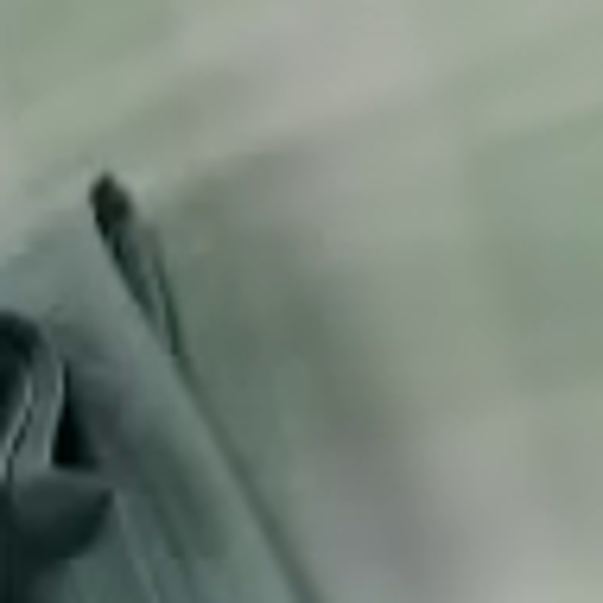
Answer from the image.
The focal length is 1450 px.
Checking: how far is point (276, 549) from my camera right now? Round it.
25cm
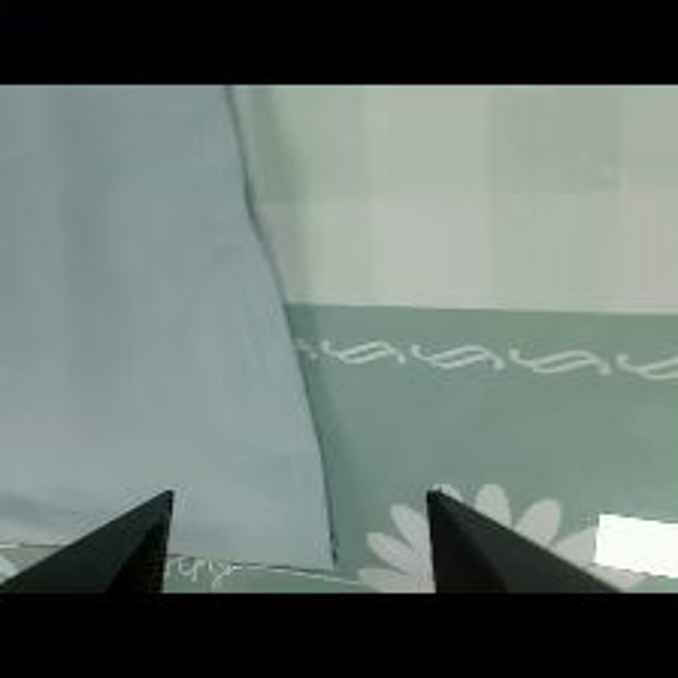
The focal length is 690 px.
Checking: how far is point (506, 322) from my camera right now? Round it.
26cm
